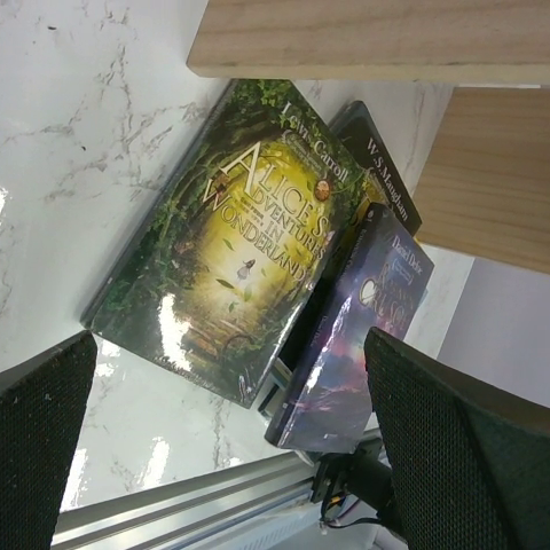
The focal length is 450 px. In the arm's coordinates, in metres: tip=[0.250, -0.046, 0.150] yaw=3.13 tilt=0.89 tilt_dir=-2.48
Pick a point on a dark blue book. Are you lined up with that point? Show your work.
Dark blue book: pixel (379, 287)
Going straight down, the gripper lands at: (45, 242)
Error right in the picture ≈ 0.258 m
Error up in the picture ≈ -0.083 m
Picture right, in the arm's axes = (cos(yaw), sin(yaw)) = (cos(3.13), sin(3.13)) = (-1.000, 0.012)
Picture up, in the arm's axes = (-sin(yaw), cos(yaw)) = (-0.012, -1.000)
Move = error right · picture right + error up · picture up = 0.258 · (-1.000, 0.012) + (-0.083) · (-0.012, -1.000) = (-0.257, 0.086) m
New position = tip + move = (0.250, -0.046) + (-0.257, 0.086) = (-0.007, 0.040) m
Length of the move = √((-0.257)² + 0.086²) = 0.271 m
Lined up (within 0.02 m)? 0.271 ≥ 0.02, so no
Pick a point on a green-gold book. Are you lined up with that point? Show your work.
Green-gold book: pixel (209, 287)
Going straight down, the gripper lands at: (45, 242)
Error right in the picture ≈ 0.096 m
Error up in the picture ≈ -0.047 m
Picture right, in the arm's axes = (cos(yaw), sin(yaw)) = (cos(3.13), sin(3.13)) = (-1.000, 0.012)
Picture up, in the arm's axes = (-sin(yaw), cos(yaw)) = (-0.012, -1.000)
Move = error right · picture right + error up · picture up = 0.096 · (-1.000, 0.012) + (-0.047) · (-0.012, -1.000) = (-0.095, 0.048) m
New position = tip + move = (0.250, -0.046) + (-0.095, 0.048) = (0.155, 0.002) m
Length of the move = √((-0.095)² + 0.048²) = 0.106 m
Lined up (within 0.02 m)? 0.106 ≥ 0.02, so no
